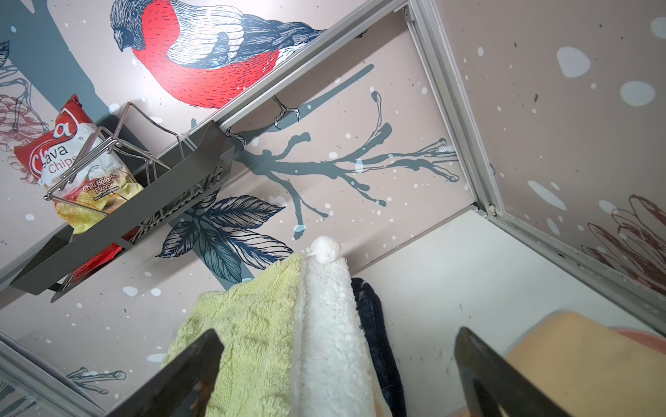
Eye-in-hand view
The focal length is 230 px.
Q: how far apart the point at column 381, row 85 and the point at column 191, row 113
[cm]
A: approx 39.7 centimeters
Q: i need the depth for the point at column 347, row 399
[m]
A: 0.193 meters, roughly.
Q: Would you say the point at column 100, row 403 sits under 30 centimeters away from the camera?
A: no
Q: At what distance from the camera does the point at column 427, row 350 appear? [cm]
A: The camera is 32.6 centimeters from the point at column 427, row 350.
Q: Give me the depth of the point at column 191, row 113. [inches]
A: Depth: 18.9 inches.
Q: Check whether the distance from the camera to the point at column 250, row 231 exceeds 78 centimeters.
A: no
